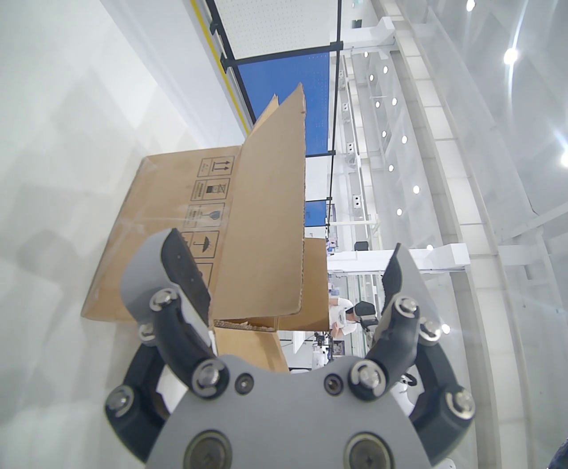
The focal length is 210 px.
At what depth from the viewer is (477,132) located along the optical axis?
12.670 ft

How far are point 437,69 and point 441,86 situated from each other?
0.44 metres

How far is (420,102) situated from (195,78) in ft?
17.84

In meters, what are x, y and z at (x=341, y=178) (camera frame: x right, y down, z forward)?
(1.638, -1.774, 6.746)

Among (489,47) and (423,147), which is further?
(423,147)

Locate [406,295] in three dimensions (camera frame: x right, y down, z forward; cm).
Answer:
(4.9, 2.6, 8.9)

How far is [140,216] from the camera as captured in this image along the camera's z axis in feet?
0.87

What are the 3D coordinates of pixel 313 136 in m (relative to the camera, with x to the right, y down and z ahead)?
(0.324, -1.301, 2.802)

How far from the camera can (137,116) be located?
0.31 m

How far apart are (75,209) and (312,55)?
7.821ft

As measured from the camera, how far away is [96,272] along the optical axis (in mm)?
238

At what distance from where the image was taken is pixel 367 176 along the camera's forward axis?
267.57 inches

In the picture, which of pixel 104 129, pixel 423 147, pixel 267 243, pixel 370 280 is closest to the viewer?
pixel 267 243

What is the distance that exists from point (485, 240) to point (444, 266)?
91.0 centimetres

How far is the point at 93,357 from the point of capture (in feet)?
0.74

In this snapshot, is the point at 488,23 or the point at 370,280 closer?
the point at 488,23

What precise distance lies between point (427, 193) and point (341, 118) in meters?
3.85

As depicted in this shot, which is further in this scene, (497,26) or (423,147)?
(423,147)

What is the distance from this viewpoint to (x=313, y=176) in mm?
3624

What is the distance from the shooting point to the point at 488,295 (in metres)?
3.77

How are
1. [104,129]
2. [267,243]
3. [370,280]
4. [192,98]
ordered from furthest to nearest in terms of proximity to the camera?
[370,280] > [192,98] > [104,129] > [267,243]

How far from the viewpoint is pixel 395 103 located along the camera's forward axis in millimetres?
5924

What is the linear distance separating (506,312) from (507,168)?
8.630ft
